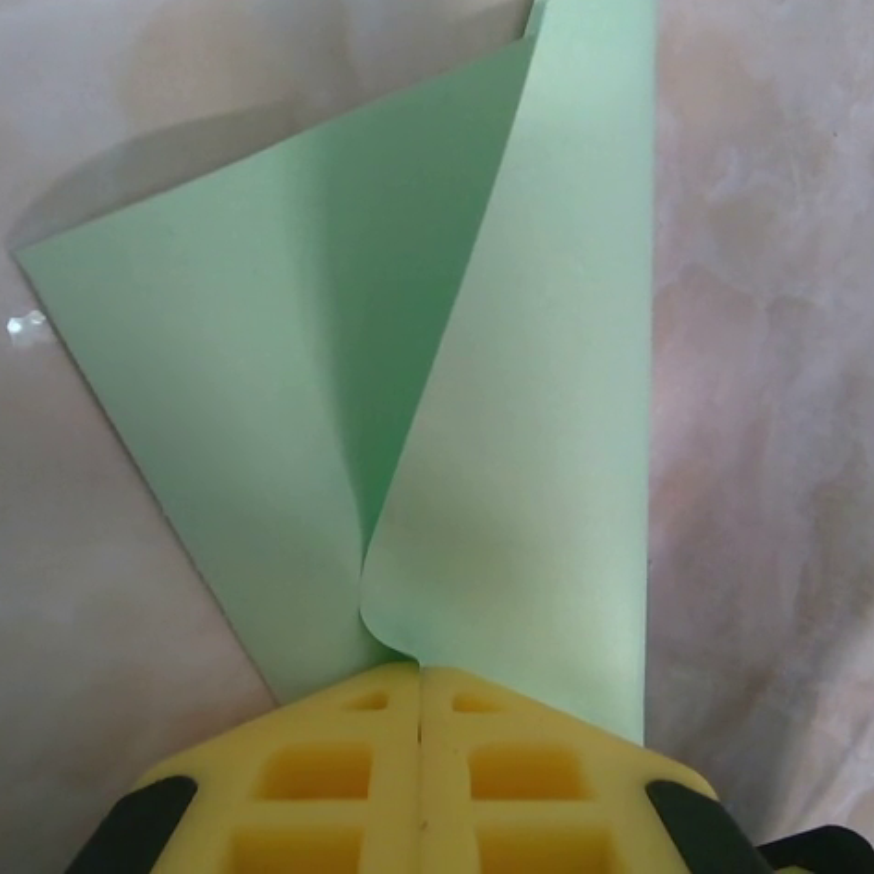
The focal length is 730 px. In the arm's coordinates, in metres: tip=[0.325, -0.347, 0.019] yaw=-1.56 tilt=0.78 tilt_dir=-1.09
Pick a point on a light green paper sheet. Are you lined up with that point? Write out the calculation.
Light green paper sheet: at (252, 318)
Where the gripper would land, going straight down: (408, 694)
Offset right in the image ≈ -0.021 m
Offset up in the image ≈ 0.048 m
Image right, in the arm's axes = (cos(yaw), sin(yaw)) = (cos(-1.56), sin(-1.56)) = (0.011, -1.000)
Image up, in the arm's axes = (-sin(yaw), cos(yaw)) = (1.000, 0.011)
Move = offset right × image right + offset up × image up = -0.021 × (0.011, -1.000) + 0.048 × (1.000, 0.011) = (0.048, 0.022) m
New position = tip + move = (0.325, -0.347) + (0.048, 0.022) = (0.373, -0.325) m
Length of the move = √(0.048² + 0.022²) = 0.053 m
Lined up (within 0.02 m)? 0.053 ≥ 0.02, so no
